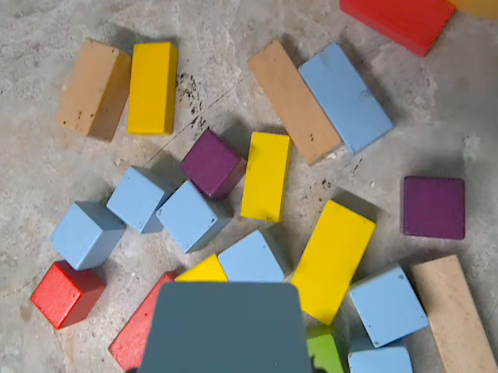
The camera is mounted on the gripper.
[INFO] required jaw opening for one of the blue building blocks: 3.4 cm
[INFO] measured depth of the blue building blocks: 27.5 cm
